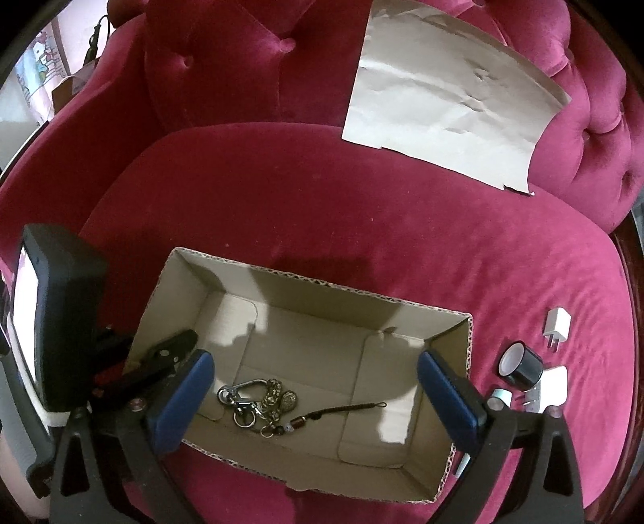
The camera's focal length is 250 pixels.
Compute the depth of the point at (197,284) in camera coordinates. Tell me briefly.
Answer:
Looks like 193mm.
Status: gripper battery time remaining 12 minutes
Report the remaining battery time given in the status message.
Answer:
The remaining battery time is 12 minutes.
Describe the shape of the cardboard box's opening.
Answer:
The box's opening is rectangular.
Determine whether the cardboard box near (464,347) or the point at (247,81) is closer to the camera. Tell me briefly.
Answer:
The cardboard box near (464,347), I think.
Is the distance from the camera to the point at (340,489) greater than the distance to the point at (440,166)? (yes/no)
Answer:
no
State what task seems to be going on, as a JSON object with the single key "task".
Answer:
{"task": "handling a cardboard box on a chair with a gripper"}
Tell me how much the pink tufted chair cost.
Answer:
I can't tell the chair's price from this photo.
